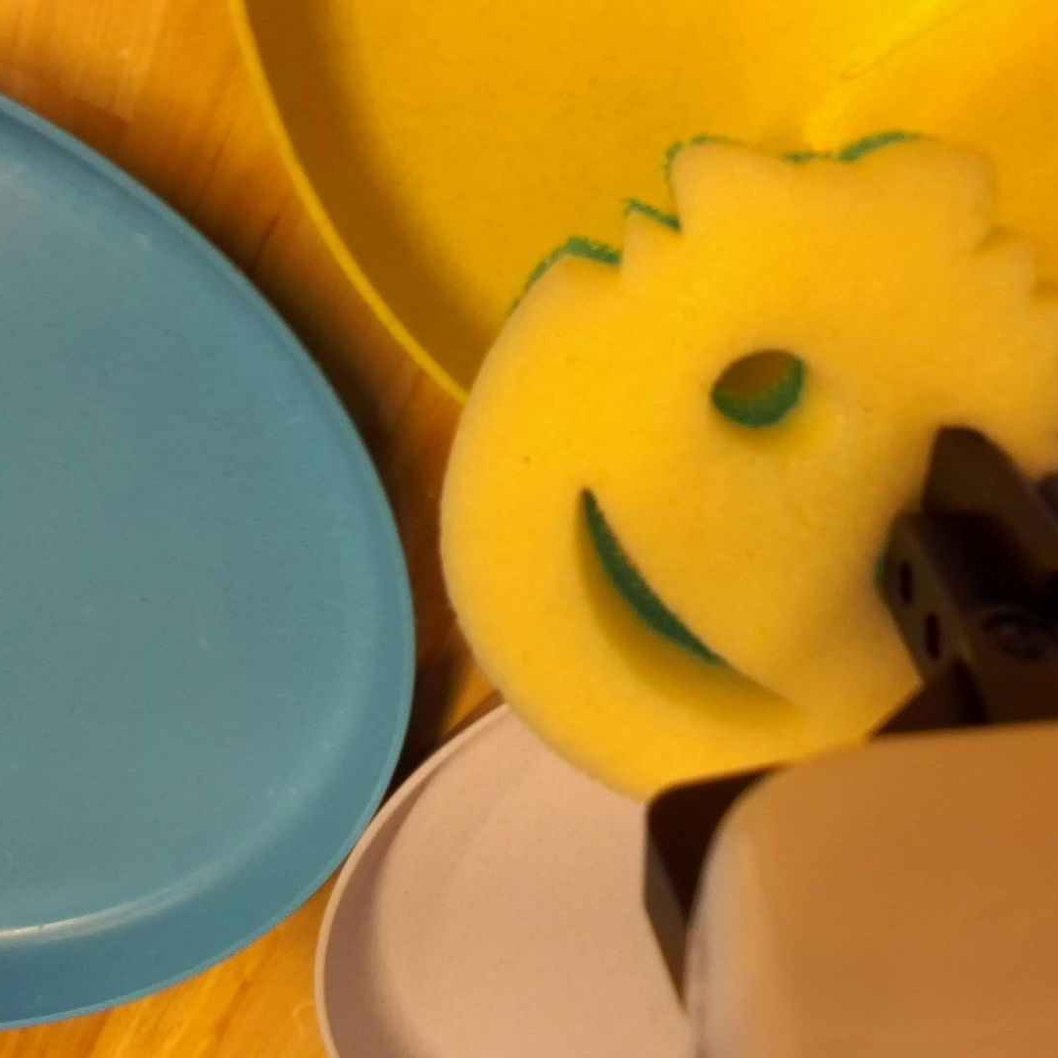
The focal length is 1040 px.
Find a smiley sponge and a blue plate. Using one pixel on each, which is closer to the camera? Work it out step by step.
Smiley sponge: at (809, 240), depth ≈ 13.5 cm
Blue plate: at (32, 645), depth ≈ 24.7 cm
Depths: 13.5 < 24.7
Answer: smiley sponge
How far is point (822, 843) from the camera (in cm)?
7.2
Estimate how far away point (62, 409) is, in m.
0.221
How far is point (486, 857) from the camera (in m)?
0.294
